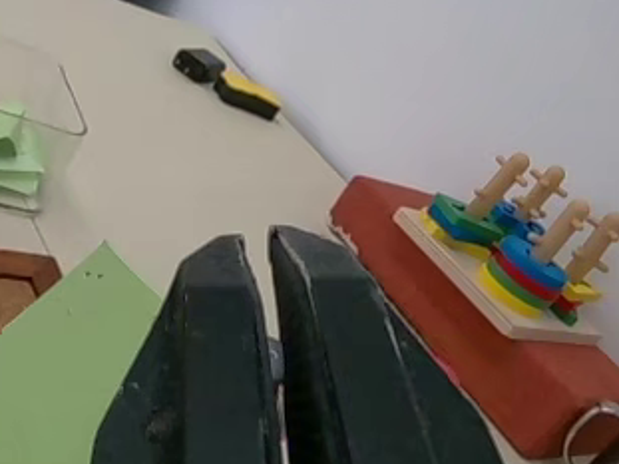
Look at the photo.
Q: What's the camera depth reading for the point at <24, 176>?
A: 415 mm
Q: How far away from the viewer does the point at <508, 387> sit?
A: 538 mm
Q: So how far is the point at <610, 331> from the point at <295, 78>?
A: 394 mm
